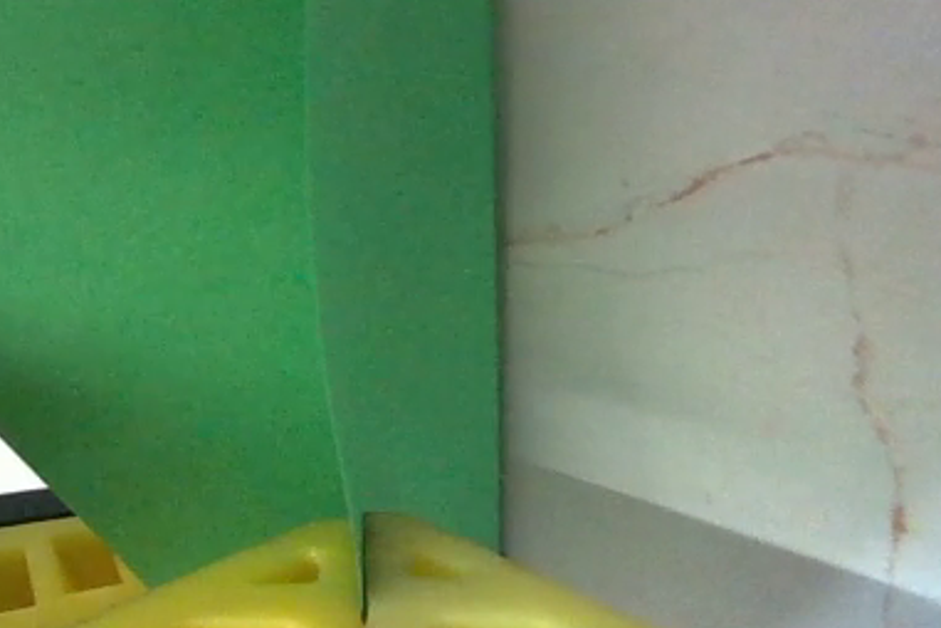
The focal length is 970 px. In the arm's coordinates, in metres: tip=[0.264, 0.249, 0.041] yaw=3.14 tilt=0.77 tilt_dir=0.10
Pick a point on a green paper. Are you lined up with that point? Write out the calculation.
Green paper: at (134, 171)
Going straight down, the gripper lands at: (542, 418)
Error right in the picture ≈ -0.044 m
Error up in the picture ≈ 0.024 m
Picture right, in the arm's axes = (cos(yaw), sin(yaw)) = (cos(3.14), sin(3.14)) = (-1.000, 0.002)
Picture up, in the arm's axes = (-sin(yaw), cos(yaw)) = (-0.002, -1.000)
Move = error right * picture right + error up * picture up = -0.044 * (-1.000, 0.002) + 0.024 * (-0.002, -1.000) = (0.044, -0.024) m
Goal = tip + move = (0.264, 0.249) + (0.044, -0.024) = (0.308, 0.225) m
Distance to move = sqrt(0.044^2 + (-0.024)^2) = 0.050 m
Lined up (within 0.02 m)? 0.050 >= 0.02, so no
